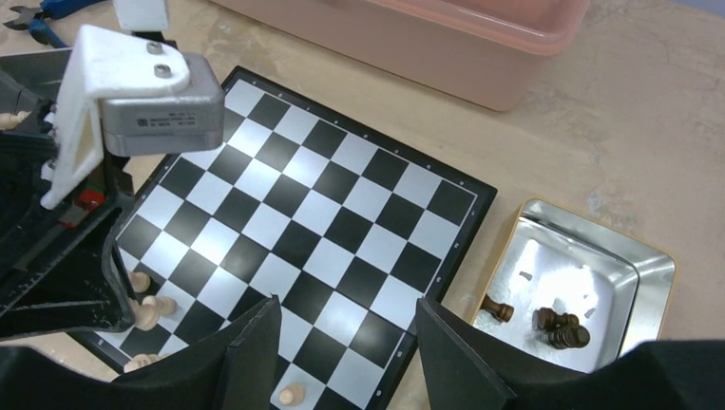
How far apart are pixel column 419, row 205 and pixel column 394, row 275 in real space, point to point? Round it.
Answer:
approx. 6 cm
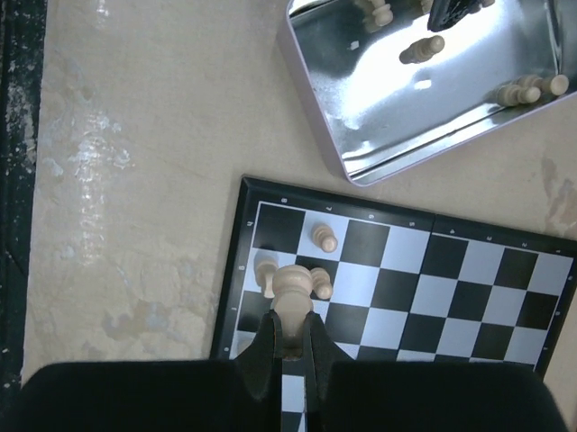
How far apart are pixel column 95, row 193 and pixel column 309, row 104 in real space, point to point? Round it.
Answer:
approx. 16 cm
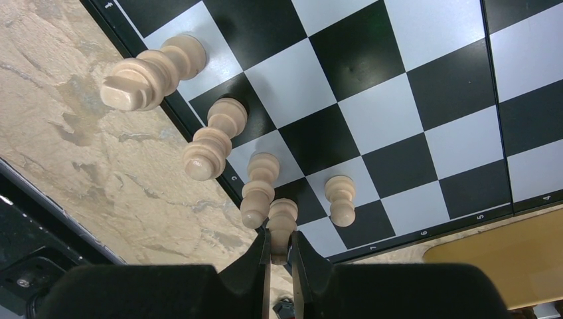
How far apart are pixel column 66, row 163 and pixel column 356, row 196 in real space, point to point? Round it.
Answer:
approx. 18 cm
